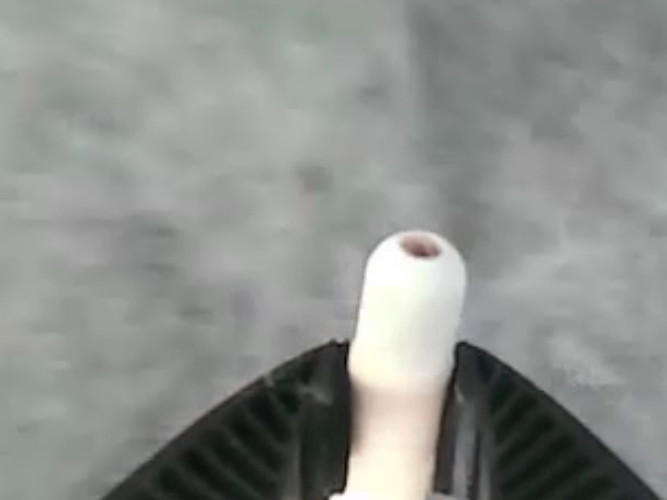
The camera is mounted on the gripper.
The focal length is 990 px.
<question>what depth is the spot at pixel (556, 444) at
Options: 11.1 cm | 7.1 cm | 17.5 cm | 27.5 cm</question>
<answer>11.1 cm</answer>
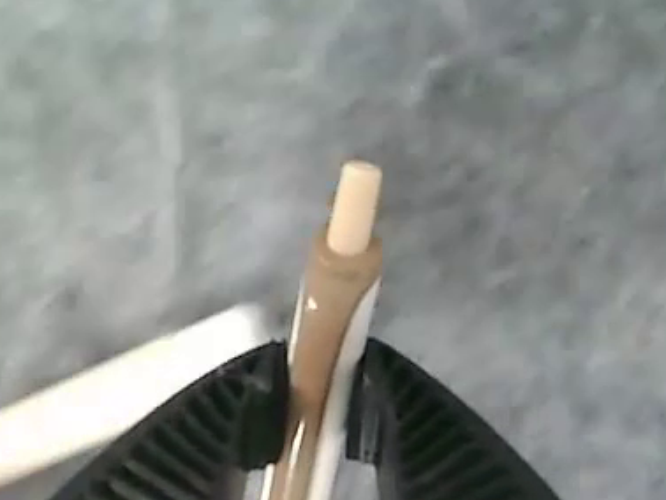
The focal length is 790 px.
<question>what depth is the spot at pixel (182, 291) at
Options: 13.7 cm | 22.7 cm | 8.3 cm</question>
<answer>13.7 cm</answer>
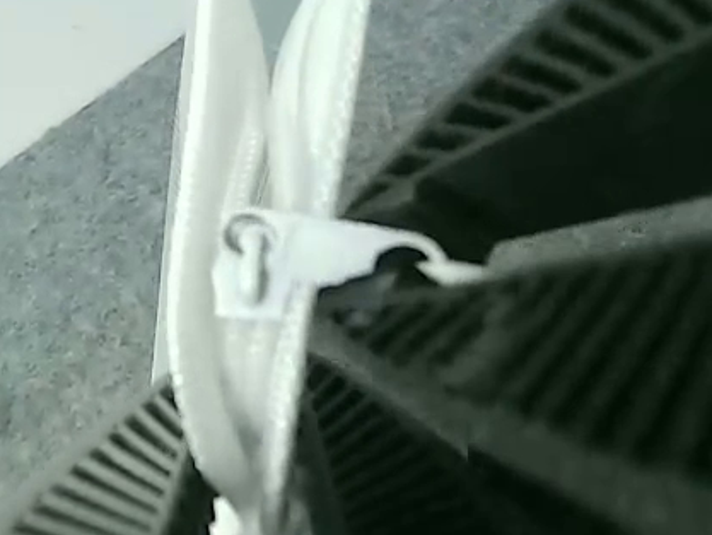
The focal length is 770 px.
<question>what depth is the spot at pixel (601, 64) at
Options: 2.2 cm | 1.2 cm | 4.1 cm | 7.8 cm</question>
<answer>7.8 cm</answer>
